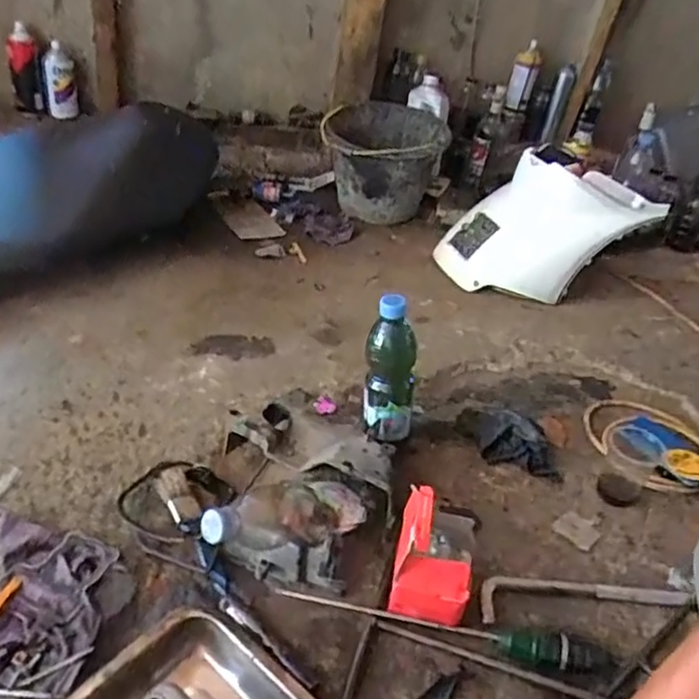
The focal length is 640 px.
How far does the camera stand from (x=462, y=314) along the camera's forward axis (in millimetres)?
1162

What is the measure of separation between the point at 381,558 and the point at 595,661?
9.67 inches

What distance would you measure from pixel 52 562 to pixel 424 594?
1.337 ft

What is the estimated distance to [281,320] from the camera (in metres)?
1.115

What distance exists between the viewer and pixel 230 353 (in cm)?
102.7

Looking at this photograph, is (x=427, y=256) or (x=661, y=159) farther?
(x=661, y=159)

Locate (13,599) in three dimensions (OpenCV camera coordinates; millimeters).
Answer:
(-351, 261, 664)

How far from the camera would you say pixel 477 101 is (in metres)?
1.553

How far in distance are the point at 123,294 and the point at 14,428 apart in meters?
0.348

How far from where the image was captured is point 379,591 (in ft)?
2.301

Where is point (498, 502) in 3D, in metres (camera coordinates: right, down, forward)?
(0.193, 0.198, 0.824)

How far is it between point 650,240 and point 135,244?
1.152m

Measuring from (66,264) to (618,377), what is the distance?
99.9cm

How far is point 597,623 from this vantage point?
0.704 meters

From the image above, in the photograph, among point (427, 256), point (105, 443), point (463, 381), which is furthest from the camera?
point (427, 256)

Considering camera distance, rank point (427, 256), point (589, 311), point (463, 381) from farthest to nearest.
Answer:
1. point (427, 256)
2. point (589, 311)
3. point (463, 381)

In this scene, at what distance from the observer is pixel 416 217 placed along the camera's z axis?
59.46 inches

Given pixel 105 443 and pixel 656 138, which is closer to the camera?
pixel 105 443

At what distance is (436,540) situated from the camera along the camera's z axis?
0.663 metres

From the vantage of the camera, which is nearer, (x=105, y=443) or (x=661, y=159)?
(x=105, y=443)

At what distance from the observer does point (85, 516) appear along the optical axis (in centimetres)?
77.1

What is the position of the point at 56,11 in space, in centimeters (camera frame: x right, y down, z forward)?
(-62.5, -72.1, 135.5)

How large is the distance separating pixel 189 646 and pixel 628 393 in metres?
0.773
